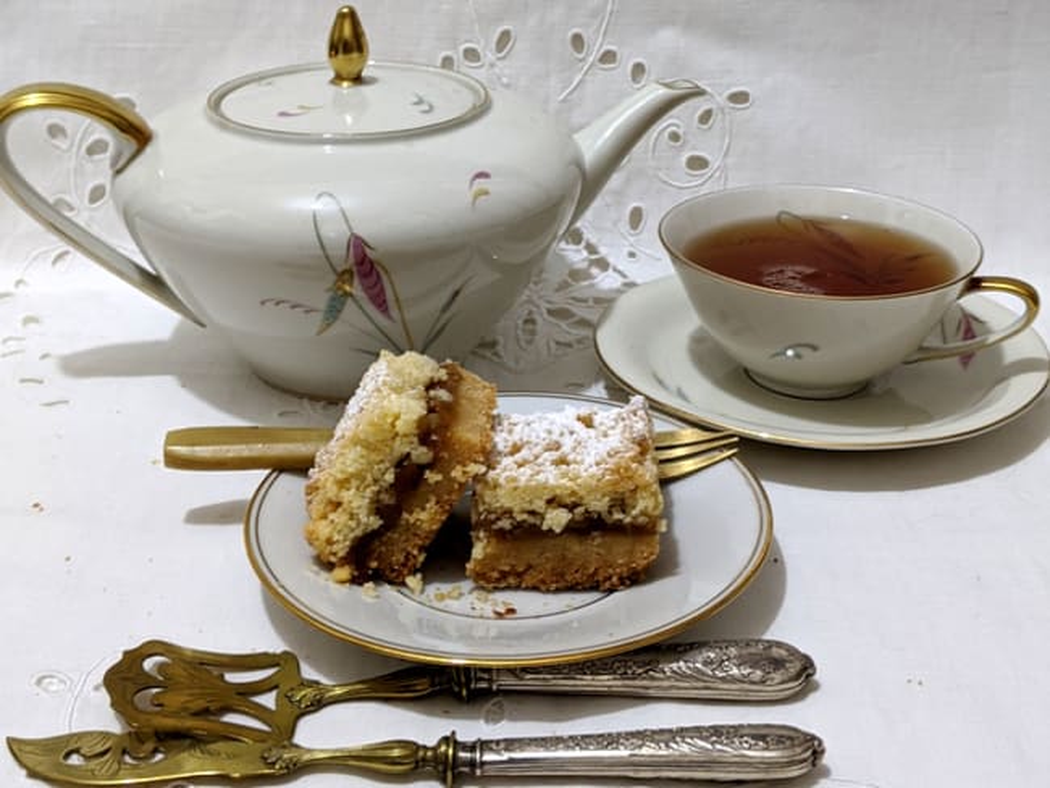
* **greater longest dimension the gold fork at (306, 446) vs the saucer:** the gold fork
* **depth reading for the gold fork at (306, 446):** 49.9 centimetres
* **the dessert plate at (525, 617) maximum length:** 12.6 centimetres
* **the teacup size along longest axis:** 11.6 centimetres
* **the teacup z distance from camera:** 55.4 centimetres
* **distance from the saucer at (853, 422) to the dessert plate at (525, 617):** 14.9 centimetres
